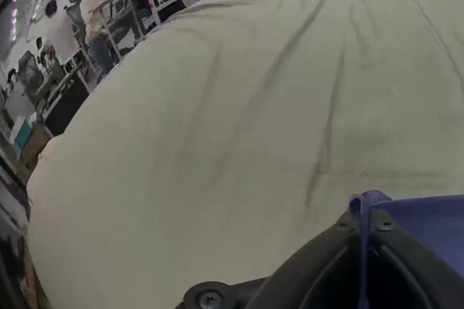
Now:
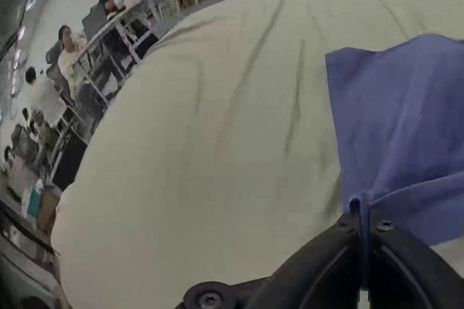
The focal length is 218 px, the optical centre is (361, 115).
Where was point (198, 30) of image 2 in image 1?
[227, 8]
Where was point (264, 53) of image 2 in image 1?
[295, 53]
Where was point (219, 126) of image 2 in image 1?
[228, 130]
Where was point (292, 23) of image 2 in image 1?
[332, 25]
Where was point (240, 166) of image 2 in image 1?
[245, 190]
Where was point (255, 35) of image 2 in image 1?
[289, 29]
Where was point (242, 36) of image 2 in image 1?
[274, 27]
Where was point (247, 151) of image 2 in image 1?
[257, 173]
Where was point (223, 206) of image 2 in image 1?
[217, 234]
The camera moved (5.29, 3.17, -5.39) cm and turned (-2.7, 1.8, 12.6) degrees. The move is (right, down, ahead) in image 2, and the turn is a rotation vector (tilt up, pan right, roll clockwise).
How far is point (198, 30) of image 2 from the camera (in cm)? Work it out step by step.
In image 1: (227, 8)
Lens distortion: too large to triangulate
Depth ≈ 66.7 cm
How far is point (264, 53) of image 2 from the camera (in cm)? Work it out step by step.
In image 1: (295, 53)
Lens distortion: too large to triangulate
Depth ≈ 46.1 cm
